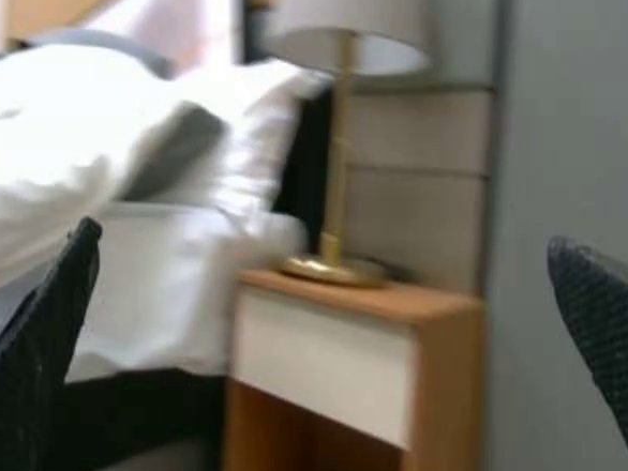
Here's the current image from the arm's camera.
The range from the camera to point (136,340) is 0.813 metres.
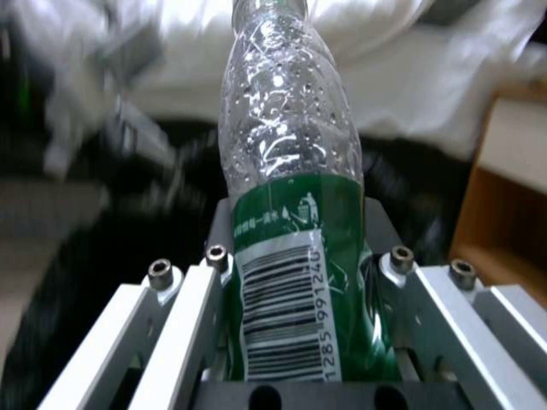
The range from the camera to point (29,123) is 0.564 metres.
